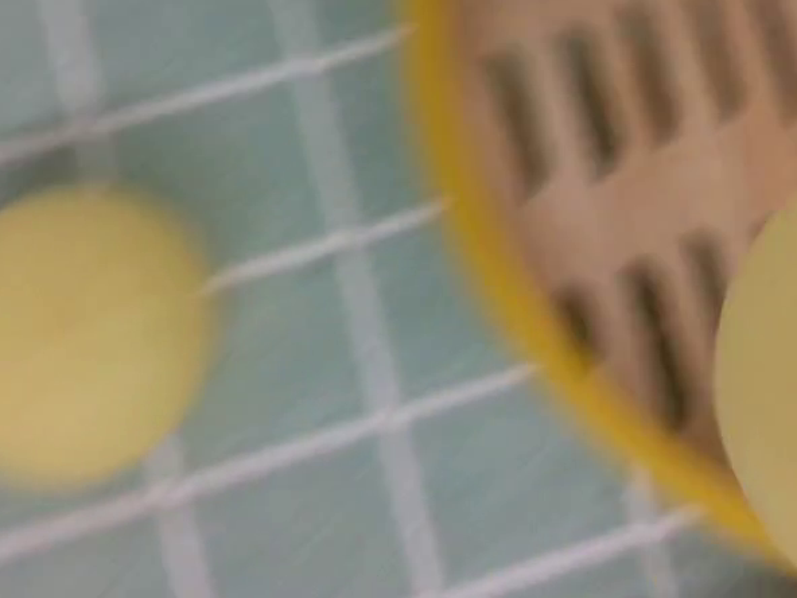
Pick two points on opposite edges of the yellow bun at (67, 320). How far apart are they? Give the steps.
True size ≈ 5.8 cm
Opposite edges: (67, 189), (67, 488)
Size in the image = 488 - 189 = 299 px
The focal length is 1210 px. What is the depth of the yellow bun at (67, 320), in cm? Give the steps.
Depth = focal length × true size / size in the image = 1210 × 5.8 / 299 = 23.5 cm
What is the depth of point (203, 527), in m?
0.263
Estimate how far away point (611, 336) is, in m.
0.235
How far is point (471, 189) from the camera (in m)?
0.201
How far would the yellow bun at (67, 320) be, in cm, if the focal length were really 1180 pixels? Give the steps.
Depth = focal length × true size / size in the image = 1180 × 5.8 / 299 = 22.9 cm
